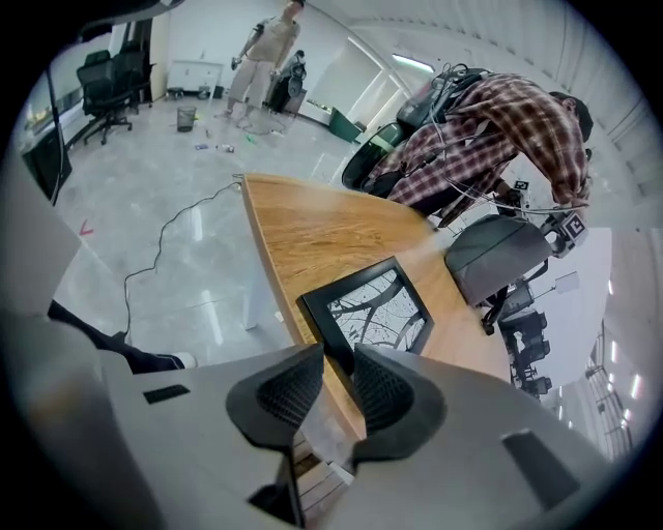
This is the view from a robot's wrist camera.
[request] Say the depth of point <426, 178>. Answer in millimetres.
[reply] 401
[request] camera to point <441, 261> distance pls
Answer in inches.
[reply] 15.3
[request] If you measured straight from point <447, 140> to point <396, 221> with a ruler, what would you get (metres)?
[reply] 0.330
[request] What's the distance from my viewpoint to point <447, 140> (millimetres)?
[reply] 326
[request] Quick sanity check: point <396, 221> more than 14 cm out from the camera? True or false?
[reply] true
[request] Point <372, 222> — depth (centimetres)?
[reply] 26.1
